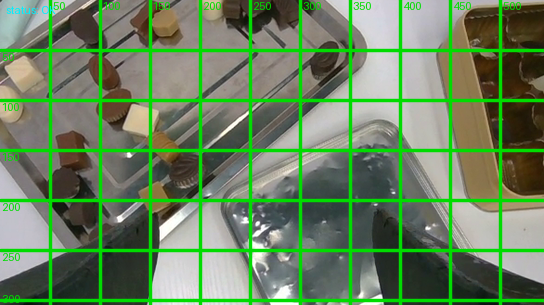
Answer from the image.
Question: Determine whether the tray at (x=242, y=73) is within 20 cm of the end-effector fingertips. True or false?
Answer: false

